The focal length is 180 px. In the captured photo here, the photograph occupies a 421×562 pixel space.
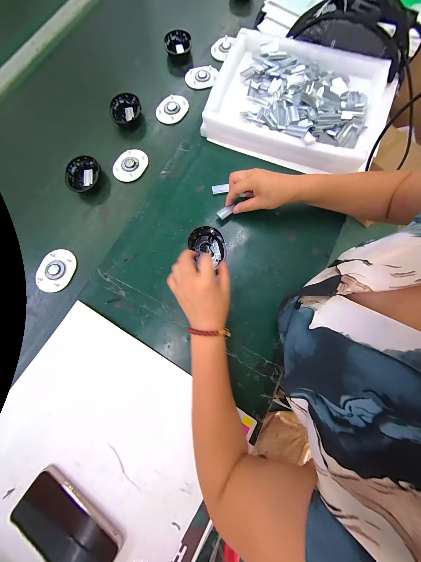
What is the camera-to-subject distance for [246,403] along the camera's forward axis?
0.314 meters

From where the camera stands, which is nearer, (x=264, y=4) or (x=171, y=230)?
(x=171, y=230)

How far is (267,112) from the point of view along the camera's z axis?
408mm

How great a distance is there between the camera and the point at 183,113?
452 millimetres

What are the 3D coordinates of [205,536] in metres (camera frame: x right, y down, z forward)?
(-0.008, 0.391, 0.277)

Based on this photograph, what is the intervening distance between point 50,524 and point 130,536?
0.155 m

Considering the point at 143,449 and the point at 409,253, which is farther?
the point at 143,449

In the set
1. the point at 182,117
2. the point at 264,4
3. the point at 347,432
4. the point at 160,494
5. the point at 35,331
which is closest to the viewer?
the point at 347,432

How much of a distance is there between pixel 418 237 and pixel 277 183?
0.207 m

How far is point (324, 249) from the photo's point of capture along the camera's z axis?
36.7 centimetres

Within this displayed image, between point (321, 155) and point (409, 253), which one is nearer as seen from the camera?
point (409, 253)

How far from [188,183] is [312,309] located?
1.182 ft

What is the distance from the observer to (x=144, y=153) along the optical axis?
0.422m

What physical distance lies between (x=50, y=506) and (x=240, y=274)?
552mm

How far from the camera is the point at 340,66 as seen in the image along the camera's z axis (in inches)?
16.71

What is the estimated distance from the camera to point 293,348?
0.763ft

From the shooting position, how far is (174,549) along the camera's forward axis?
277 mm

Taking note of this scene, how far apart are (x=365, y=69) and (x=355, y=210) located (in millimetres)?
371

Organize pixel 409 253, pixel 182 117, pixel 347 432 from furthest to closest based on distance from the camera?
1. pixel 182 117
2. pixel 409 253
3. pixel 347 432

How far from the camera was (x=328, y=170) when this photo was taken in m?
0.402

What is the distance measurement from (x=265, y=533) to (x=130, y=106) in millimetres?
770

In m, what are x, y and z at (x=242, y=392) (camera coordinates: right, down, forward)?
(0.057, 0.196, 0.318)

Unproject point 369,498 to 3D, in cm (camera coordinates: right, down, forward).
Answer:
(10.3, 14.1, 11.8)
